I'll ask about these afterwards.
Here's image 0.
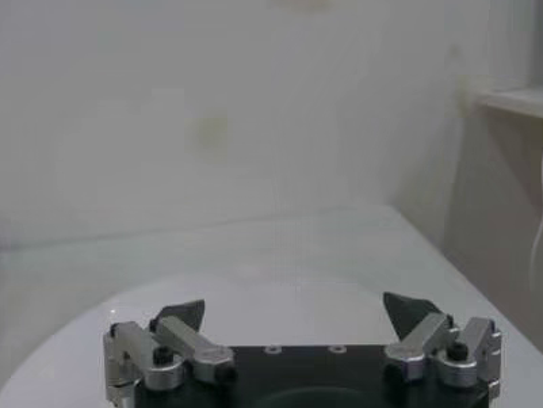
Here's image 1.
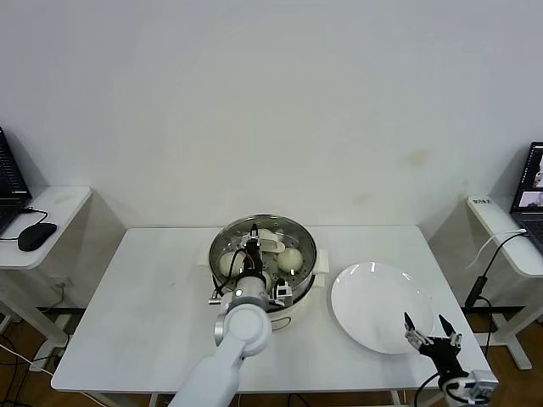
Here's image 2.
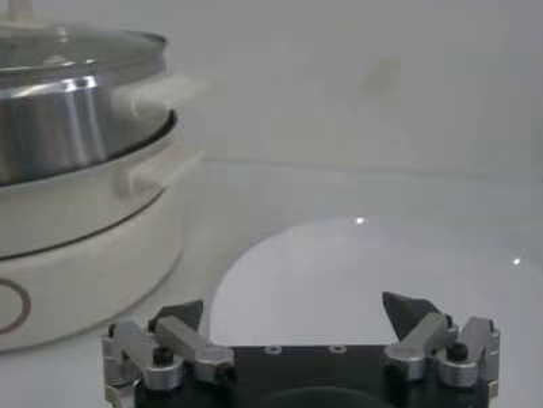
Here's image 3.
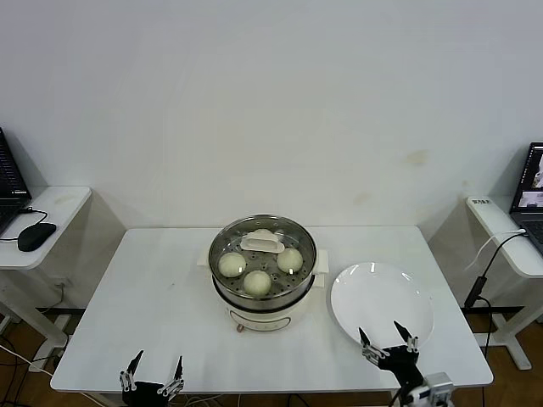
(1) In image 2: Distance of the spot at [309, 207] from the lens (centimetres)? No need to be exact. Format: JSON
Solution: {"answer_cm": 59}
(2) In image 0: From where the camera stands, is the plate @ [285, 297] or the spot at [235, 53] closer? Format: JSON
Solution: {"answer": "plate @ [285, 297]"}
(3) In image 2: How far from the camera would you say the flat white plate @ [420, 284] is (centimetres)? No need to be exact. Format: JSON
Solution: {"answer_cm": 44}
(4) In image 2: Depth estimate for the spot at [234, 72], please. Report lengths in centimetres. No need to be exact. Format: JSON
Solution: {"answer_cm": 65}
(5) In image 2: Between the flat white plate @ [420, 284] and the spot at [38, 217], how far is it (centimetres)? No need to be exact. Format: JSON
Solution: {"answer_cm": 34}
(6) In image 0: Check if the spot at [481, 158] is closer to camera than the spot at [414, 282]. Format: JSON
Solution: {"answer": false}
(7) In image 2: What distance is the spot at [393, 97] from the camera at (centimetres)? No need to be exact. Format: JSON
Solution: {"answer_cm": 64}
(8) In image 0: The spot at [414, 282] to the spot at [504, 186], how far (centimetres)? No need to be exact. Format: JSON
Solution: {"answer_cm": 34}
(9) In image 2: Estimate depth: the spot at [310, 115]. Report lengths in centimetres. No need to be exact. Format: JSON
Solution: {"answer_cm": 67}
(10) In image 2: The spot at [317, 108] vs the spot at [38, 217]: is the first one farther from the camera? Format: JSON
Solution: {"answer": true}
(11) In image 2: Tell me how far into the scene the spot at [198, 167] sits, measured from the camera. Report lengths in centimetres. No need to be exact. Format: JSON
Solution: {"answer_cm": 71}
